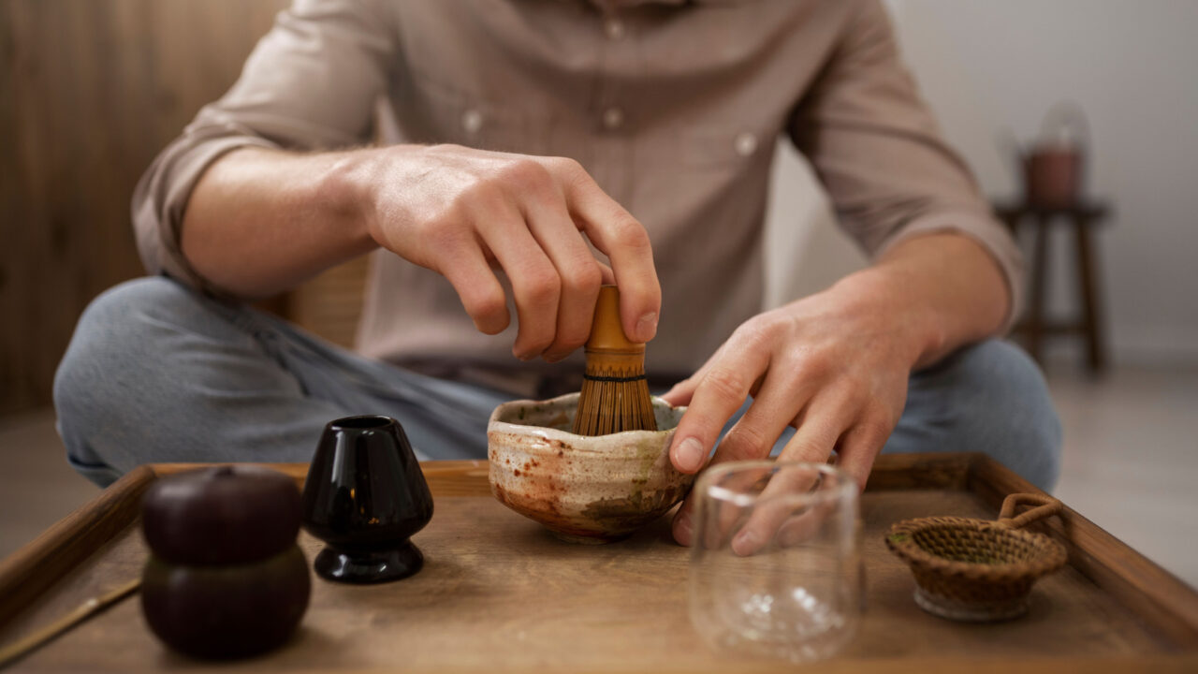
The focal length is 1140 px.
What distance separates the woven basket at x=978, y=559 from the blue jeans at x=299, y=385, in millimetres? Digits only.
562
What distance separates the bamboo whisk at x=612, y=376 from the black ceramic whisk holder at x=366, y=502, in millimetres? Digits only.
154
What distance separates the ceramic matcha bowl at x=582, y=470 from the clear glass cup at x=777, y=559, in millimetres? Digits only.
115
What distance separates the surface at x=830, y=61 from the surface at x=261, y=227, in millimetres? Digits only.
611
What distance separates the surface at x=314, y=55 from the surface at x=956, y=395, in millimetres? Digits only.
627
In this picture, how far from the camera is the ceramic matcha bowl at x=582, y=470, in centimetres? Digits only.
61.5
